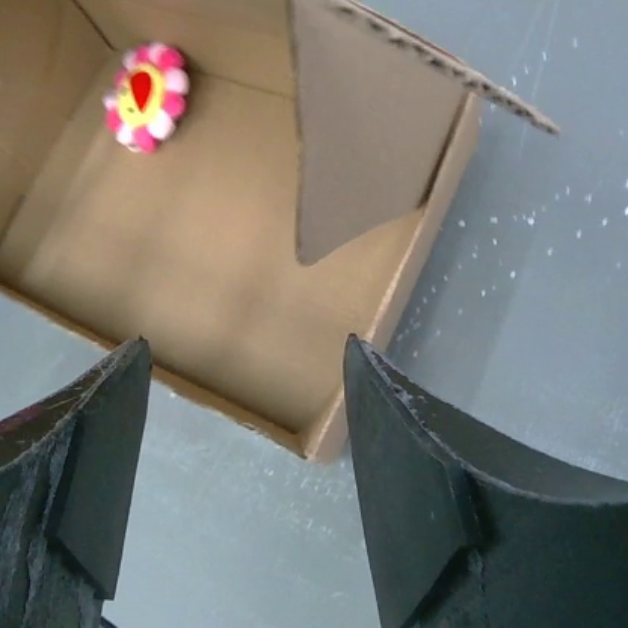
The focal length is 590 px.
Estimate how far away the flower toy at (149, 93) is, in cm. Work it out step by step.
Actual size ~ 6.6 cm
Opposite edges: (126, 145), (171, 47)
Size in the image = sqrt((171 - 126)**2 + (145 - 47)**2) = 108 px
Distance = focal length * actual size / size in the image = 590 * 6.6 / 108 = 36.1 cm
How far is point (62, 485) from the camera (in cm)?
8.0
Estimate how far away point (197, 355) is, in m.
0.337
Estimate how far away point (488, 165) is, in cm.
31.0
